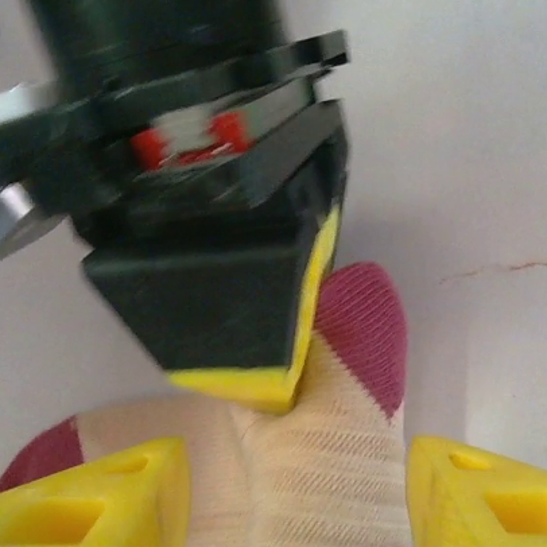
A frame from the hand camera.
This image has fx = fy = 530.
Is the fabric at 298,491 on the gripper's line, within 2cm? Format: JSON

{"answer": false}

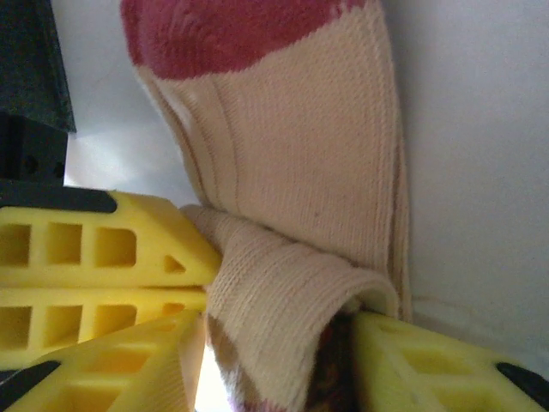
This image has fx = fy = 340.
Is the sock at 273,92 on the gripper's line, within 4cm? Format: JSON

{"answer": false}

